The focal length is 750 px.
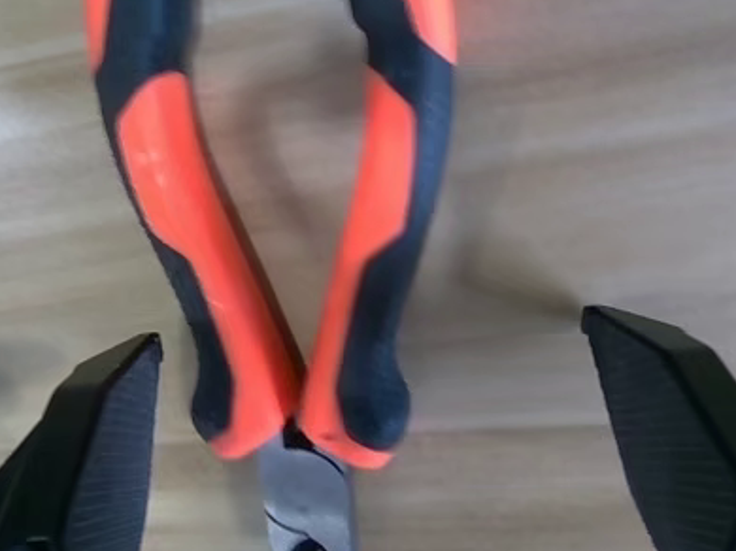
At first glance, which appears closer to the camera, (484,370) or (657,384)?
(657,384)

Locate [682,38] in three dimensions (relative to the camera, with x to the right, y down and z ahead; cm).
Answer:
(4.8, -3.6, 11.6)

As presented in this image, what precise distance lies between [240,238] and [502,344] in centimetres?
5.1

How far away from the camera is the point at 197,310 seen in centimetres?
12.6

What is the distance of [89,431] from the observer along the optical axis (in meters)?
0.09

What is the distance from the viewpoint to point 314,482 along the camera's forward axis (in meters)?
0.14

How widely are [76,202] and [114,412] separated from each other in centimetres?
5.6

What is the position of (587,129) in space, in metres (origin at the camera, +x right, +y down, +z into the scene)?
(0.035, -0.023, 0.122)

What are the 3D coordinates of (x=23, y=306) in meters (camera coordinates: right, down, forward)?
(-0.070, 0.006, 0.148)

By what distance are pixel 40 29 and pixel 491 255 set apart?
90 mm

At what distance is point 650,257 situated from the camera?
0.414ft

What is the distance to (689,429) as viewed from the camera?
89mm

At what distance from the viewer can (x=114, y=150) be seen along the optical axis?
12.2 cm

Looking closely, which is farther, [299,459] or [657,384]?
[299,459]

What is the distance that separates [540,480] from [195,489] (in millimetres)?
70

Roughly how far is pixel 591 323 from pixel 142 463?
76 mm

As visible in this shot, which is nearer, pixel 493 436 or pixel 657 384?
pixel 657 384

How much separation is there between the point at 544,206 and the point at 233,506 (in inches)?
3.44

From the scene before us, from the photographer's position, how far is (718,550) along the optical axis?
0.270 ft

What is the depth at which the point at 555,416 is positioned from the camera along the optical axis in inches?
5.45

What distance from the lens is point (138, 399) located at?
11.2 cm
